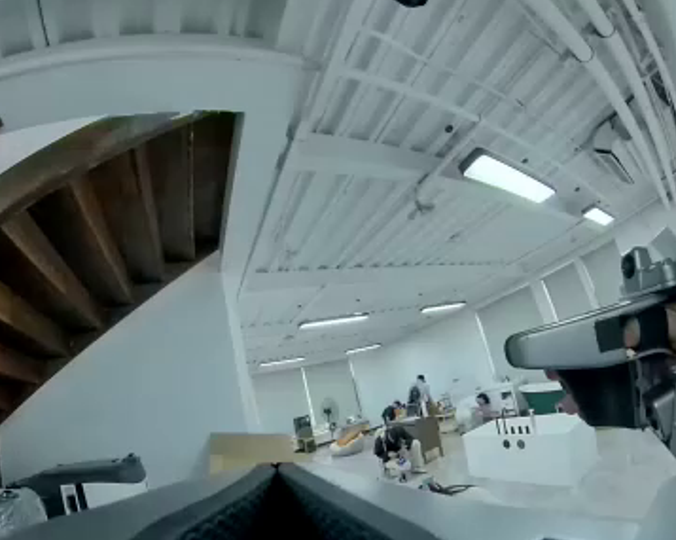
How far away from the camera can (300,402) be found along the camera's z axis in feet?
18.96

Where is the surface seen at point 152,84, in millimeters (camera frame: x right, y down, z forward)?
(-600, -695, 814)

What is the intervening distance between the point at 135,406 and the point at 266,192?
1.58m

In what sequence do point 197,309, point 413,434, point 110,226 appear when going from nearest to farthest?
point 110,226, point 197,309, point 413,434

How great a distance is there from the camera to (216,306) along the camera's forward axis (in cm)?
200.5

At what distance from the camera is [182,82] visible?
865 millimetres

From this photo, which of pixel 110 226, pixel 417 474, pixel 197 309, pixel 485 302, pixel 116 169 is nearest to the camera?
pixel 116 169

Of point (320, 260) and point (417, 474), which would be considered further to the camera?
point (417, 474)

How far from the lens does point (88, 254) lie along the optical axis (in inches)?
40.38

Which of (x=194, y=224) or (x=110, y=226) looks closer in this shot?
(x=110, y=226)

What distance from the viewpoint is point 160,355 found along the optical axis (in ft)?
5.27

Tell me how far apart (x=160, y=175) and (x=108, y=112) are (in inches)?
16.69

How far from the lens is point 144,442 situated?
130.3 centimetres

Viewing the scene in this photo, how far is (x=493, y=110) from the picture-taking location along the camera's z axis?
1731 mm

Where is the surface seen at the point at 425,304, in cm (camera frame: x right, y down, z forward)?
(169.0, 62.2, 557.3)

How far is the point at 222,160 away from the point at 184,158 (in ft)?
0.98

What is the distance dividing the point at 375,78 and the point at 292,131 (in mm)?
425

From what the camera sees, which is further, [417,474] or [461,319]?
[461,319]

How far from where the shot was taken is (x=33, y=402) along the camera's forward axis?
3.282ft

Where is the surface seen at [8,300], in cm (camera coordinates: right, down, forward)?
(-136.5, 5.2, 70.8)

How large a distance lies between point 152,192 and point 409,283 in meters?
3.77

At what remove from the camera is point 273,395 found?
220.23 inches

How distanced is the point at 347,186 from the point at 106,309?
192.1 cm
